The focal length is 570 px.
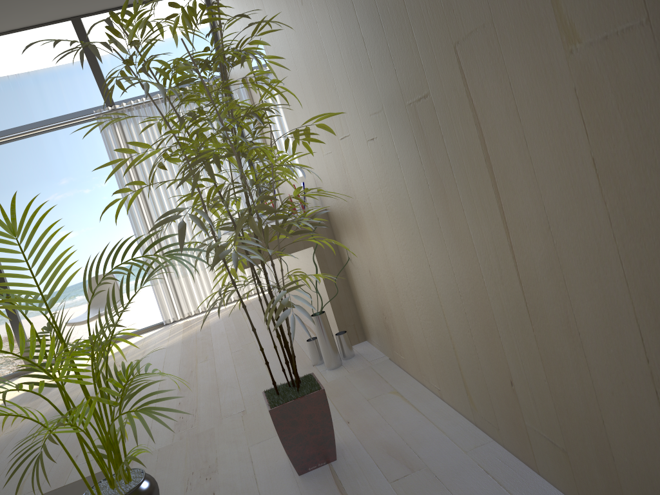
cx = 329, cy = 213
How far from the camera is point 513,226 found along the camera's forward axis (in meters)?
1.32

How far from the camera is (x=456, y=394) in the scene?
205 centimetres

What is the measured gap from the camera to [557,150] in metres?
1.08

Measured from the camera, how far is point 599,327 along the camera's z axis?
113 centimetres

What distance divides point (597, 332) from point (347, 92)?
1335 millimetres

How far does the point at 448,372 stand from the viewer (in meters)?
2.05

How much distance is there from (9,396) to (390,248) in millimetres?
3789

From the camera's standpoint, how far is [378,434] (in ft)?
6.85

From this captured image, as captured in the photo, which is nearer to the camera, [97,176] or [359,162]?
[359,162]

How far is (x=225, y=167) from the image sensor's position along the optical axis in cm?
545

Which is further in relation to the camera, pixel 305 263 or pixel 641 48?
pixel 305 263

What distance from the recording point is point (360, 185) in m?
2.38

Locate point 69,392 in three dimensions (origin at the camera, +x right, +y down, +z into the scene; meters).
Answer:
(-1.85, 1.27, 4.05)

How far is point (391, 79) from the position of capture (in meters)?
1.73

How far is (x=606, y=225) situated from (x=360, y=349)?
2211 millimetres

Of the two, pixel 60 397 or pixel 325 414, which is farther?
pixel 60 397

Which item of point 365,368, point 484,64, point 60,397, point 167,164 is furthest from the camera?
point 167,164

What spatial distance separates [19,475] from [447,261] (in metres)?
2.40

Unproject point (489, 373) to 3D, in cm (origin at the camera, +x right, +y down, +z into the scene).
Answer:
(48, 48, 170)

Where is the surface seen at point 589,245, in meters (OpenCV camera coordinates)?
(0.49, 0.06, 1.08)

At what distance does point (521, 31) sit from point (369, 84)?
878 millimetres

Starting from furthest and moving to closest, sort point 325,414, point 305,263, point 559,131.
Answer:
point 305,263 > point 325,414 > point 559,131

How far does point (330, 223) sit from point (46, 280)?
1342 centimetres
